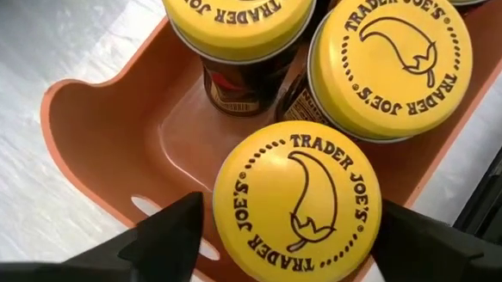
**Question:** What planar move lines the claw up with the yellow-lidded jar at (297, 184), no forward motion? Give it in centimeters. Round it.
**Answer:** Right: 0 centimetres and up: 2 centimetres.

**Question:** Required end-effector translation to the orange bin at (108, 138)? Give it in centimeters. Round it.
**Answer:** Left: 9 centimetres, up: 1 centimetre and forward: 4 centimetres.

